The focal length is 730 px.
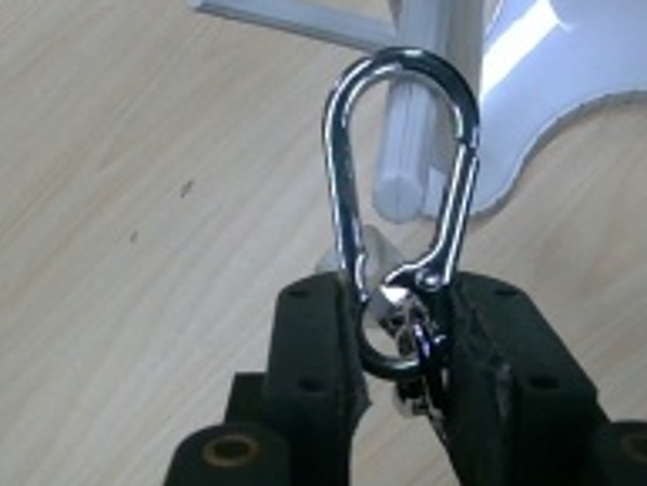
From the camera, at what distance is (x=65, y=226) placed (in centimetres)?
34.8

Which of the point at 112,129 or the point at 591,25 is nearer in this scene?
the point at 591,25

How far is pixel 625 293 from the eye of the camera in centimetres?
29.5

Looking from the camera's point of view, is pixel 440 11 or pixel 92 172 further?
pixel 92 172

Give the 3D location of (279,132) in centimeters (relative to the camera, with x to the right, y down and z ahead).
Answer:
(-1.9, -4.9, 33.0)

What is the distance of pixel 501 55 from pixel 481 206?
6.4 centimetres

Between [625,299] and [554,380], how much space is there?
0.786 feet

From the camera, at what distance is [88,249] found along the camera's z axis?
1.129 ft

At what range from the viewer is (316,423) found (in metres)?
0.076

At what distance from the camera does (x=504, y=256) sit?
306 mm

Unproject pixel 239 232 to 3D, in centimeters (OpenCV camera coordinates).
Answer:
(-3.7, -0.4, 33.0)

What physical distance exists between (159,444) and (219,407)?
0.034m

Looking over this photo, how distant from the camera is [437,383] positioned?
10.6 centimetres

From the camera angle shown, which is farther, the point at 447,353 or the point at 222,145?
the point at 222,145

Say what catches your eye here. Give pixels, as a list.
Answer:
- silver carabiner [400, 159]

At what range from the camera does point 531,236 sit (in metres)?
0.304

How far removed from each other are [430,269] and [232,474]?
51 mm

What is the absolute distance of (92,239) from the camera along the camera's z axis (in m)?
0.344
